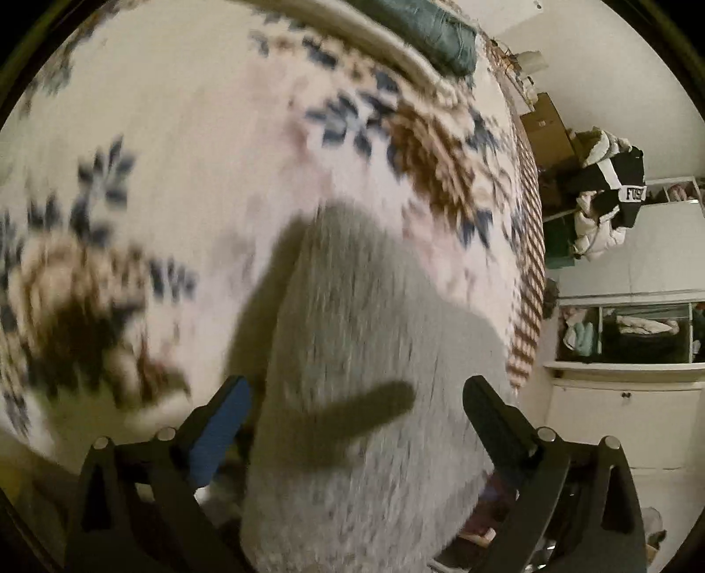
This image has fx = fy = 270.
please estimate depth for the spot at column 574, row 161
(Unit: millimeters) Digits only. 1279
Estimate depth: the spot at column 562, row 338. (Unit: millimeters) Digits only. 2059
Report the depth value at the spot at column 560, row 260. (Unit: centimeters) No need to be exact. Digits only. 185
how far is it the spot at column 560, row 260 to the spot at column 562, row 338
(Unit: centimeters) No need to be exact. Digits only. 77
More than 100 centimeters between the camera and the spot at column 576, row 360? yep
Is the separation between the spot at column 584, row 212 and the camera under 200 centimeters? yep
